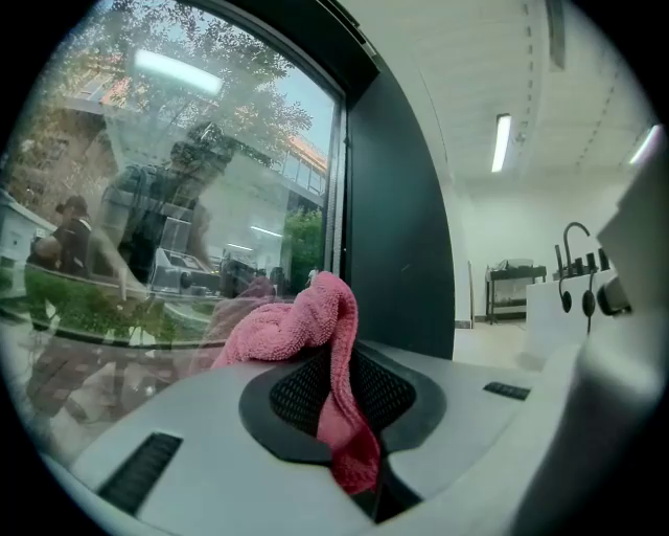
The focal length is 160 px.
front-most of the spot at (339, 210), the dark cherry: no dark cherry visible
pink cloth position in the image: (297, 325)
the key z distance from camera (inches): can't see any key
